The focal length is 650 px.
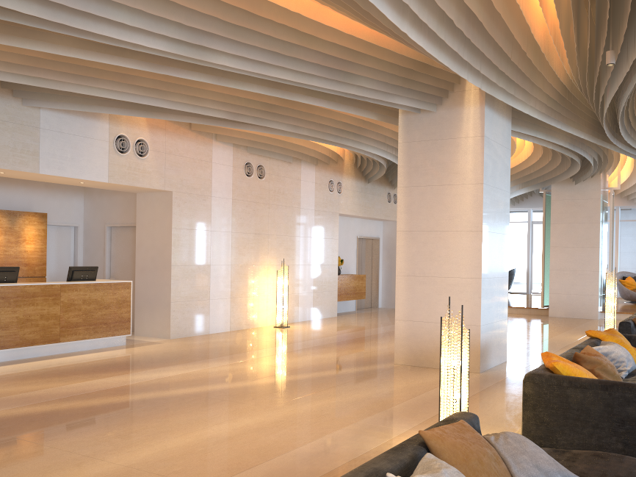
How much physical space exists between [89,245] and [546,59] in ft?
30.1

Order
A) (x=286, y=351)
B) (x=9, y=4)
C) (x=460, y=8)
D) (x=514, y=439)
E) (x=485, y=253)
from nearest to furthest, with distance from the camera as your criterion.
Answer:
1. (x=514, y=439)
2. (x=9, y=4)
3. (x=460, y=8)
4. (x=485, y=253)
5. (x=286, y=351)

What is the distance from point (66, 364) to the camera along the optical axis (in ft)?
28.8

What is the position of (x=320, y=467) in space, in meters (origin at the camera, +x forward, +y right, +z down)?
(4.59, 0.02, 1.63)

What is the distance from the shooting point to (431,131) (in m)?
8.96

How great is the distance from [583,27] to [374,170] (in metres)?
7.91

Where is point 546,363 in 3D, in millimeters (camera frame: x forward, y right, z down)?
(5463, 1951, 1065)

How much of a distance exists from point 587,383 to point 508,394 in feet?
7.79

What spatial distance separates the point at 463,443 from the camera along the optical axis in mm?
3180

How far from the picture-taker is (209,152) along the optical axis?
12372 millimetres

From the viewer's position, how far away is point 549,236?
18.0m

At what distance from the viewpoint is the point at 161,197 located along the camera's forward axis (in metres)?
11.7

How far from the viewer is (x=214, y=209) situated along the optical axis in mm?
12467

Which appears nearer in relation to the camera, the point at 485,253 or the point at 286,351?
the point at 485,253

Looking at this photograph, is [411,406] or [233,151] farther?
[233,151]

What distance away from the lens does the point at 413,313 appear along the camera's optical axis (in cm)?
901

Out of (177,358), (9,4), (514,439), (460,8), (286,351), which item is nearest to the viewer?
(514,439)

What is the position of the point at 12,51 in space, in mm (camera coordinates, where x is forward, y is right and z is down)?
(7562, -3458, -2106)

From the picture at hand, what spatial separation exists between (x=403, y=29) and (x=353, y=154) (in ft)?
32.0

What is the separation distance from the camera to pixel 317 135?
1104 cm

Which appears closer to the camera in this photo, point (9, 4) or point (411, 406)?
point (9, 4)

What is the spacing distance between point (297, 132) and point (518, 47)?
162 inches

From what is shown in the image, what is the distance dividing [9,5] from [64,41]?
3.97 feet
